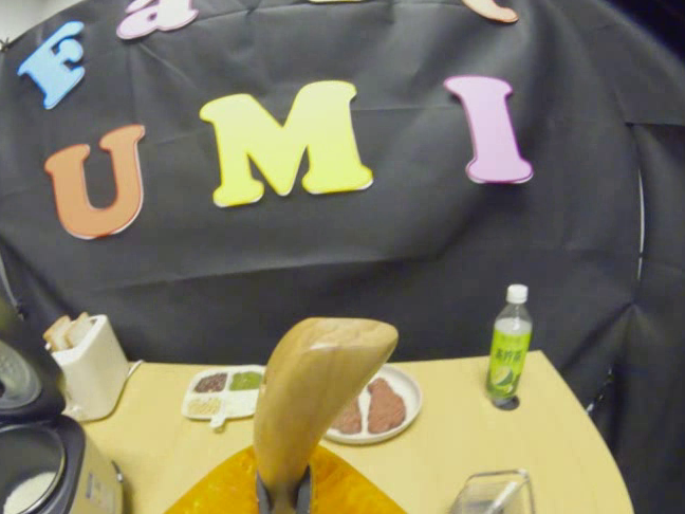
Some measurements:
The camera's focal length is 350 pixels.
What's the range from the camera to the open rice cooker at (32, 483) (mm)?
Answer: 196 mm.
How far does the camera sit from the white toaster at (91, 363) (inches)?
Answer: 18 in.
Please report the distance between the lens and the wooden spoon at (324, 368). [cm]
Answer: 8 cm.
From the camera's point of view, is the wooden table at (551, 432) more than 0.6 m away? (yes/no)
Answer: No.
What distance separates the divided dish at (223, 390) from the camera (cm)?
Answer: 56 cm.
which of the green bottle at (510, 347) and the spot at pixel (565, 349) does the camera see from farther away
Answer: The spot at pixel (565, 349).
